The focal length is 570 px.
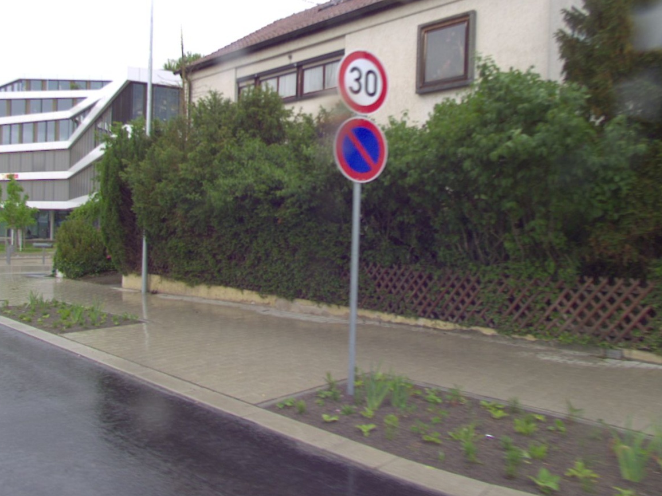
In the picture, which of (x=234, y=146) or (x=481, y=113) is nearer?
(x=481, y=113)

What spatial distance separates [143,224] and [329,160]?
6.83 m

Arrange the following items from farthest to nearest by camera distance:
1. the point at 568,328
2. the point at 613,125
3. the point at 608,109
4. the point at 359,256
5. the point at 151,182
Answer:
the point at 151,182
the point at 359,256
the point at 568,328
the point at 608,109
the point at 613,125

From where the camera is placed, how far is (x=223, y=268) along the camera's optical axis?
12424 millimetres

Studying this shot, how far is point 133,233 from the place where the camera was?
1536 centimetres

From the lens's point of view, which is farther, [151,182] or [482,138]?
[151,182]

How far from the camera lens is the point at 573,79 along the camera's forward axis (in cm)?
627

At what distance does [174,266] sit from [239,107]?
409 centimetres

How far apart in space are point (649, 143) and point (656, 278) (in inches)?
63.2

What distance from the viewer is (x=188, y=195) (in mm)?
12108

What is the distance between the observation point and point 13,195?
41.7 metres

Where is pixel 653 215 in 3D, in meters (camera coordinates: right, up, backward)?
(3.47, 0.35, -6.48)

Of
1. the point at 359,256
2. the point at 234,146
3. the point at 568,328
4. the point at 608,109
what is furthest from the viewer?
the point at 234,146

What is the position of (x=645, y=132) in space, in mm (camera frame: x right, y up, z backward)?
(3797, 1374, -7211)

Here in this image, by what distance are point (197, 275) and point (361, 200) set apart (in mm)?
5339

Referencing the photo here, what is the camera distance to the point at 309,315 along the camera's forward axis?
1028 cm

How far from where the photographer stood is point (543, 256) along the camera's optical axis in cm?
765

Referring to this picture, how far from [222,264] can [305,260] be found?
2689 millimetres

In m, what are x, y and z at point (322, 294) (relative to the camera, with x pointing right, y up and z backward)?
(-0.17, -0.83, -10.43)

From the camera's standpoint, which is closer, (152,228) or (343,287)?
(343,287)

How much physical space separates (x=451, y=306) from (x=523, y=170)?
3057 mm

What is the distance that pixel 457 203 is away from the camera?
808cm

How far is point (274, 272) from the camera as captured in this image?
438 inches
